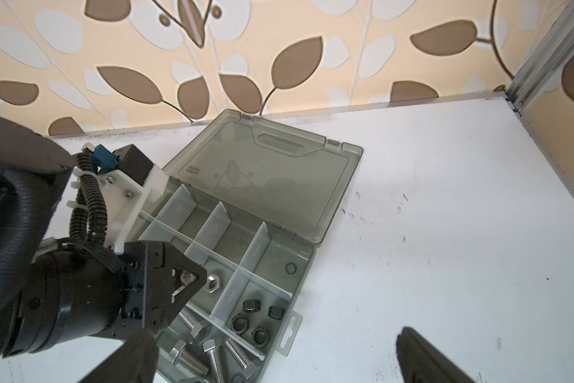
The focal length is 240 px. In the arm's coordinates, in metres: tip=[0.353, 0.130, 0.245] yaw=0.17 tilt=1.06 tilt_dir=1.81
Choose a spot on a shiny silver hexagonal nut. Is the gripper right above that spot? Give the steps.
Shiny silver hexagonal nut: at (214, 281)
Where the gripper would land: (299, 365)
Gap right in the picture ≈ -0.116 m
Gap up in the picture ≈ 0.095 m
Picture right, in the arm's axes = (cos(yaw), sin(yaw)) = (cos(0.17), sin(0.17)) = (0.986, 0.169)
Picture up, in the arm's axes = (-sin(yaw), cos(yaw)) = (-0.169, 0.986)
Move = gap right × picture right + gap up × picture up = -0.116 × (0.986, 0.169) + 0.095 × (-0.169, 0.986) = (-0.130, 0.074) m
Target = tip + move = (0.353, 0.130) + (-0.130, 0.074) = (0.223, 0.204) m
Distance to move = √((-0.130)² + 0.074²) = 0.150 m
Lined up (within 0.02 m)? 0.150 ≥ 0.02, so no
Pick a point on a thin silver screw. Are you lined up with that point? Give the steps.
Thin silver screw: at (211, 346)
Where the gripper would land: (299, 365)
Gap right in the picture ≈ -0.101 m
Gap up in the picture ≈ 0.017 m
Picture right, in the arm's axes = (cos(yaw), sin(yaw)) = (cos(0.17), sin(0.17)) = (0.986, 0.169)
Picture up, in the arm's axes = (-sin(yaw), cos(yaw)) = (-0.169, 0.986)
Move = gap right × picture right + gap up × picture up = -0.101 × (0.986, 0.169) + 0.017 × (-0.169, 0.986) = (-0.102, 0.000) m
Target = tip + move = (0.353, 0.130) + (-0.102, 0.000) = (0.251, 0.130) m
Distance to move = √((-0.102)² + 0.000²) = 0.102 m
Lined up (within 0.02 m)? 0.102 ≥ 0.02, so no
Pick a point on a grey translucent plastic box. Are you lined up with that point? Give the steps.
Grey translucent plastic box: at (260, 177)
Where the gripper would land: (299, 365)
Gap right in the picture ≈ -0.054 m
Gap up in the picture ≈ 0.262 m
Picture right, in the arm's axes = (cos(yaw), sin(yaw)) = (cos(0.17), sin(0.17)) = (0.986, 0.169)
Picture up, in the arm's axes = (-sin(yaw), cos(yaw)) = (-0.169, 0.986)
Move = gap right × picture right + gap up × picture up = -0.054 × (0.986, 0.169) + 0.262 × (-0.169, 0.986) = (-0.098, 0.249) m
Target = tip + move = (0.353, 0.130) + (-0.098, 0.249) = (0.255, 0.379) m
Distance to move = √((-0.098)² + 0.249²) = 0.268 m
Lined up (within 0.02 m)? 0.268 ≥ 0.02, so no
